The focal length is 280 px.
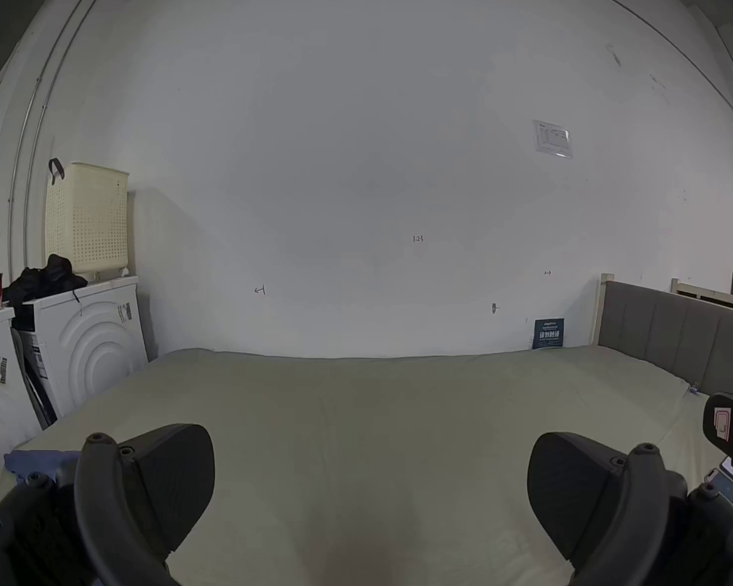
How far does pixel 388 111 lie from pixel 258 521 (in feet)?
4.34

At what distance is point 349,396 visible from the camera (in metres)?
0.77

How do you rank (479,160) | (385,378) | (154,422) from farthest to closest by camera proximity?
1. (479,160)
2. (385,378)
3. (154,422)

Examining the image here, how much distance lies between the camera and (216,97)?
98.2cm

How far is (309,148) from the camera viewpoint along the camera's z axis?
1.03 metres

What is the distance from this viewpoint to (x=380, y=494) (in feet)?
1.34

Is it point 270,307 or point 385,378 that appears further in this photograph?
point 270,307

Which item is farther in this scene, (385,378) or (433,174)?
(433,174)

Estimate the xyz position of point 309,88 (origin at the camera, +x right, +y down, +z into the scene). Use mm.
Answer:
(-250, -874, 984)

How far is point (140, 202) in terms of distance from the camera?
1.05 metres

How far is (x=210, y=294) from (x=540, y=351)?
4.759 ft

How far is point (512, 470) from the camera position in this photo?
0.43 m

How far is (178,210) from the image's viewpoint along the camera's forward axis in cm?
106.2

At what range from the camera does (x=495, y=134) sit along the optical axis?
1007mm

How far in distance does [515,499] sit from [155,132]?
186.8cm

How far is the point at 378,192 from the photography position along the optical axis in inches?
41.42

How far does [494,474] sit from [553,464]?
1.638 feet

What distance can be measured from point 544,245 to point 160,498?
4.432ft

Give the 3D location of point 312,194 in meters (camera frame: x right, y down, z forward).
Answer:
(-0.211, -0.388, 1.054)

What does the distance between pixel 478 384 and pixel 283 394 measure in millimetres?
601

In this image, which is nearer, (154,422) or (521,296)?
(154,422)

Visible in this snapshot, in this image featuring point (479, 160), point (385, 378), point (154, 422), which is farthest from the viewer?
point (479, 160)

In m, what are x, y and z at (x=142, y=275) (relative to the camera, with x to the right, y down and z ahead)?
(-1.096, -0.092, 1.101)
